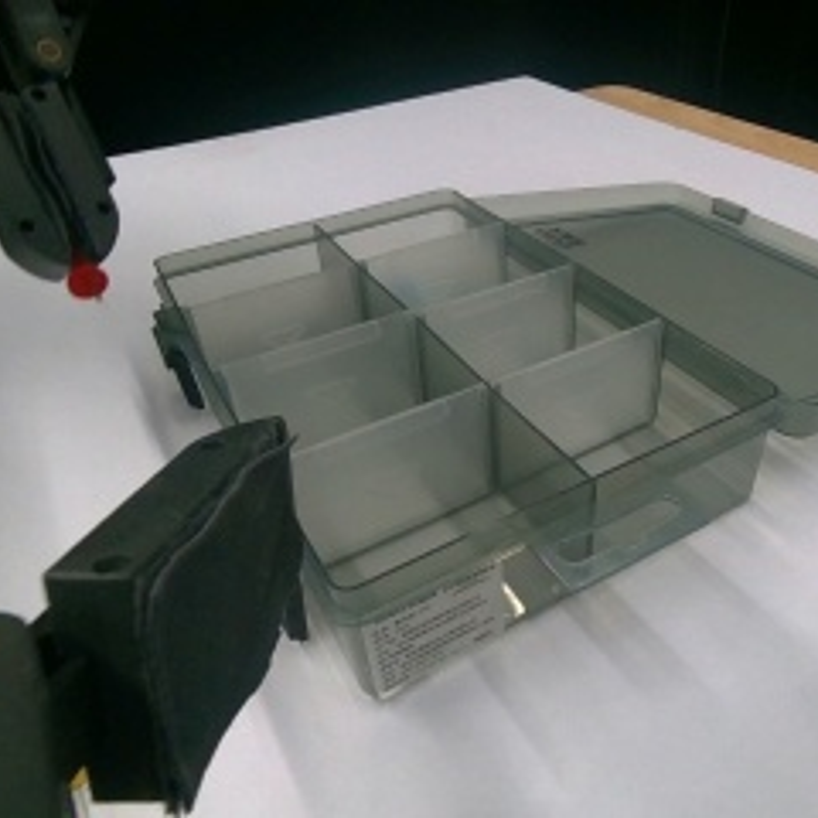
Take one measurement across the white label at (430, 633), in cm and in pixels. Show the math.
Real size ≈ 3.5 cm
Edge pixels: (369, 663), (504, 597)
Apparent size = √((504 - 369)² + (663 - 597)²) = 150 px
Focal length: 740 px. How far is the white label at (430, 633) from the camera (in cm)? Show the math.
Distance from the camera = focal length · real size / apparent size = 740 · 3.5 / 150 = 17.3 cm
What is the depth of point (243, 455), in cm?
8.2
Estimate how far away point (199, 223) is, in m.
0.418
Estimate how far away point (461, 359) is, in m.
0.224
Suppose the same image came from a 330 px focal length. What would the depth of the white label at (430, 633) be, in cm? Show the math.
Distance from the camera = focal length · real size / apparent size = 330 · 3.5 / 150 = 7.7 cm
